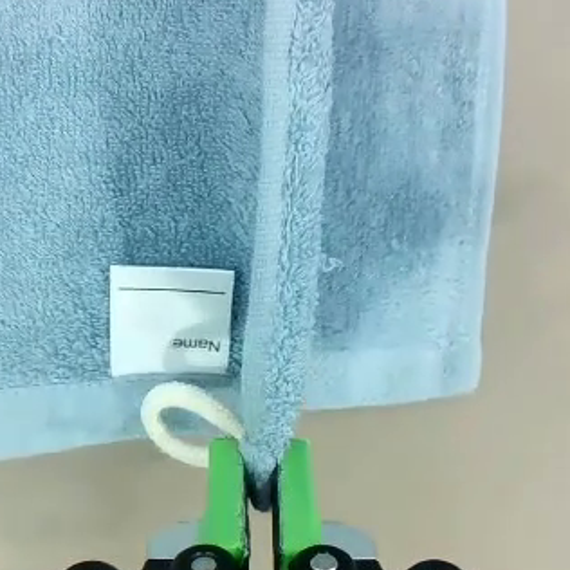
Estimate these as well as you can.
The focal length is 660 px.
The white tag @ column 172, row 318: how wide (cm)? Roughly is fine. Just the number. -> 3
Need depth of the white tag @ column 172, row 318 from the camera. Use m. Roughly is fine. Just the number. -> 0.18
